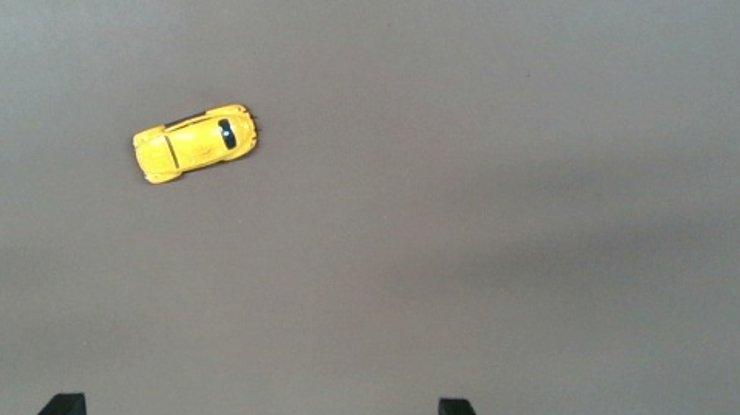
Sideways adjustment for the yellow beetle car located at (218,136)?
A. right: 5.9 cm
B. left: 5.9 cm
B
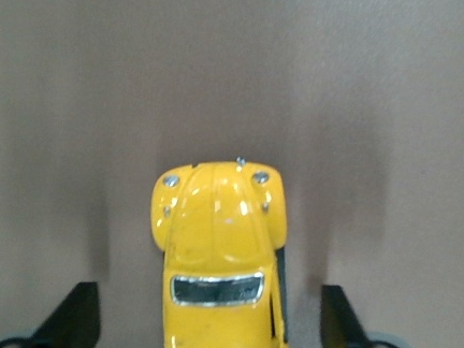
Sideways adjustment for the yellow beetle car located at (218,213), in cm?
right: 0.3 cm
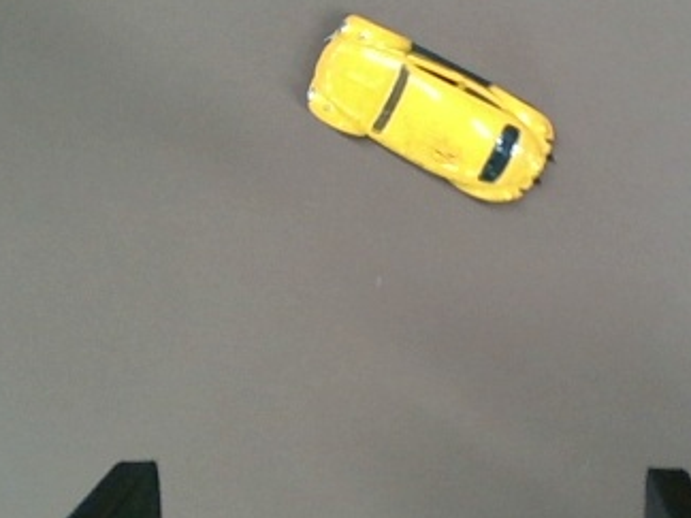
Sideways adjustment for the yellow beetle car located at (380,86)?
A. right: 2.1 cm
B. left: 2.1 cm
B
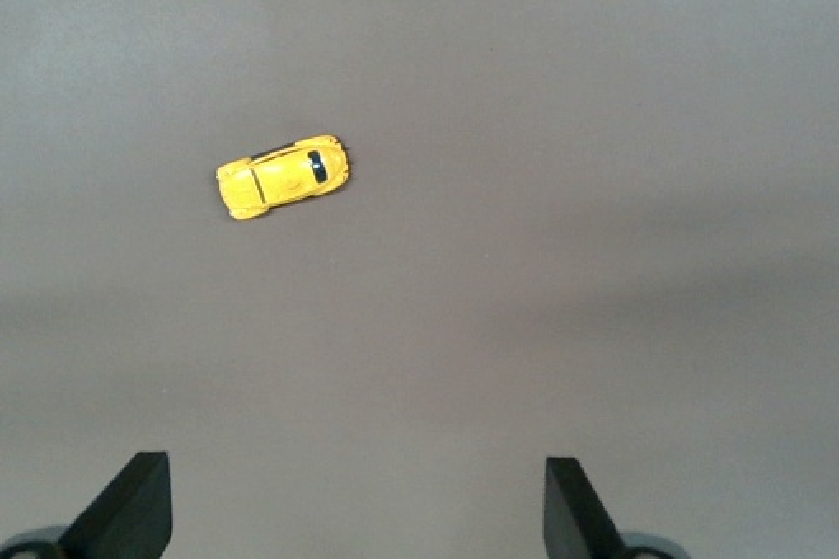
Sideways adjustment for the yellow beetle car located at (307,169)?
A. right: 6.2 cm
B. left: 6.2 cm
B
